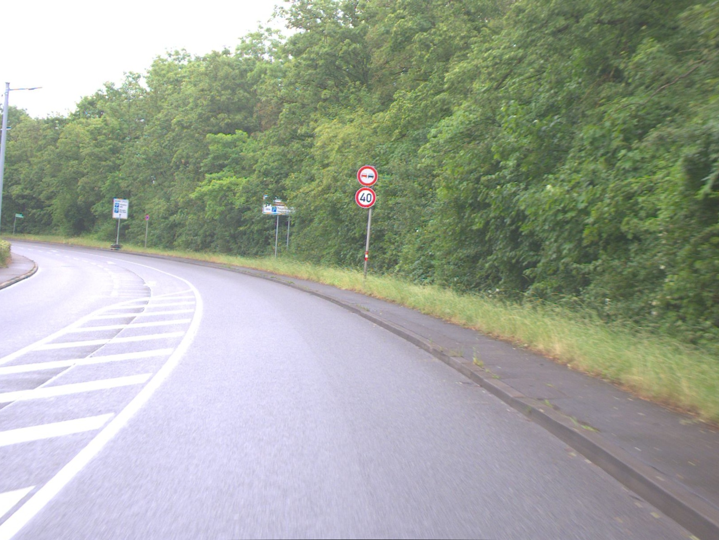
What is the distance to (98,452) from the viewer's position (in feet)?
36.5

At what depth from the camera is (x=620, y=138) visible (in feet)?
81.3

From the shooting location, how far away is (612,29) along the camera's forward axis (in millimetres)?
28334

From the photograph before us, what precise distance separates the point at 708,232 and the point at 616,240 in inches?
186

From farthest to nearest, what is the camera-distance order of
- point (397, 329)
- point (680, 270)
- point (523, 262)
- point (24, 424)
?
point (523, 262), point (397, 329), point (680, 270), point (24, 424)

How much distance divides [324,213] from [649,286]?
48.5 m

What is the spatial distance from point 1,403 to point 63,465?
427cm

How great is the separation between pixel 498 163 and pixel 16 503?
24575 millimetres

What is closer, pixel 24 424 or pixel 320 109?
pixel 24 424

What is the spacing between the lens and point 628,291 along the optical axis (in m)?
23.6

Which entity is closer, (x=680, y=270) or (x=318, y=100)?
(x=680, y=270)

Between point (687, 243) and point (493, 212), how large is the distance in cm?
1622

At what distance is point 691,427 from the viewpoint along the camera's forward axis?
1237cm

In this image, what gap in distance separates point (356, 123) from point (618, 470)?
5538 cm

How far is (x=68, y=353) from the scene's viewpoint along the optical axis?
20775mm

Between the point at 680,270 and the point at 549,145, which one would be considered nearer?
the point at 680,270

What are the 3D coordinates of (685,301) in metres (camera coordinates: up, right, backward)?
(-0.42, 4.36, -20.66)

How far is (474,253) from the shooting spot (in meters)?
38.5

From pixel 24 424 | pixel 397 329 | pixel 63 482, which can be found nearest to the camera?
pixel 63 482

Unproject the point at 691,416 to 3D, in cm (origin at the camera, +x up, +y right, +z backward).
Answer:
(-126, 289, -1339)

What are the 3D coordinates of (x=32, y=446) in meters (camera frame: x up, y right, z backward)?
(-1.29, -2.42, -11.38)

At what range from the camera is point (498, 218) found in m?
31.8

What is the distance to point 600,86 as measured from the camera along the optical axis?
30.6 metres
